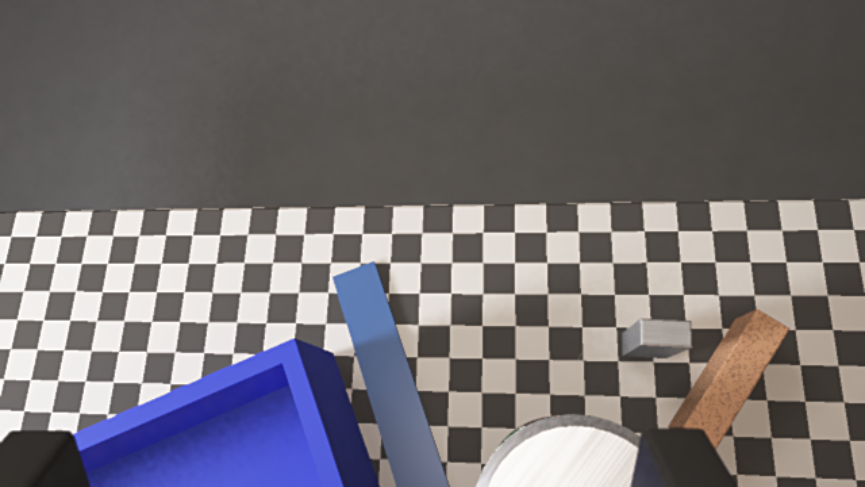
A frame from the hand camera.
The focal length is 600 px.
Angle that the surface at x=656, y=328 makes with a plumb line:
89°
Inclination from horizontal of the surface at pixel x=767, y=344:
0°
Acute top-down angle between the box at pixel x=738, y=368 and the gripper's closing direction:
53°
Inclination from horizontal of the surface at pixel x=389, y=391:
0°
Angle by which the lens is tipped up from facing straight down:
18°
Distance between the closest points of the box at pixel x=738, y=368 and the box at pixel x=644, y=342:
1.8 centimeters
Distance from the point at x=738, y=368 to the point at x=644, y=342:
4.9 centimeters
